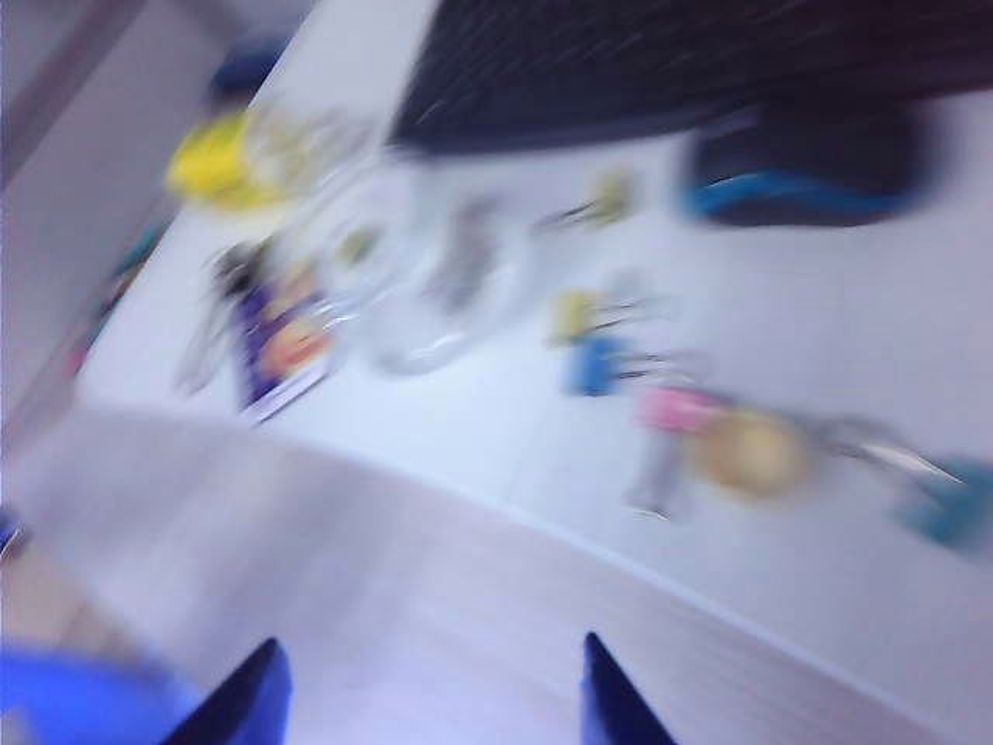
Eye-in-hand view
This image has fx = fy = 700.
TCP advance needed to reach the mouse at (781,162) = 0.201 m
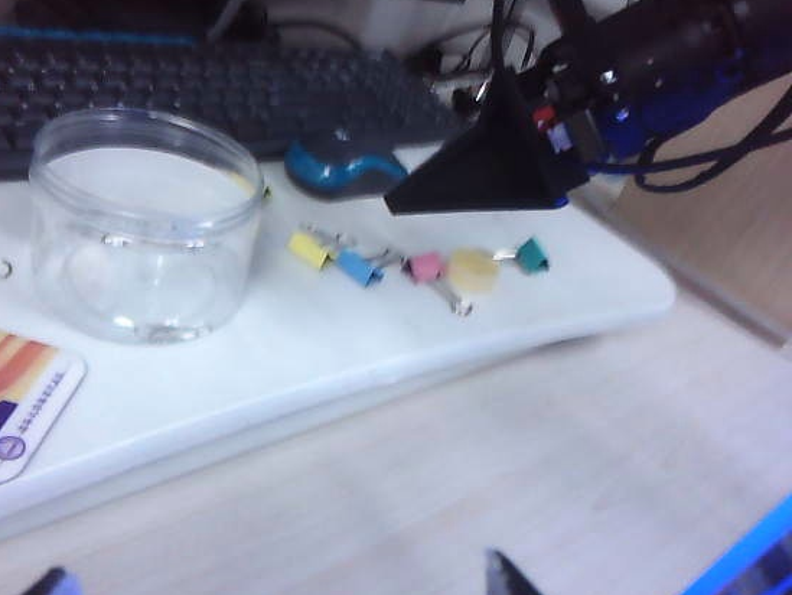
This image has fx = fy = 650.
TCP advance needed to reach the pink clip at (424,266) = 0.297 m
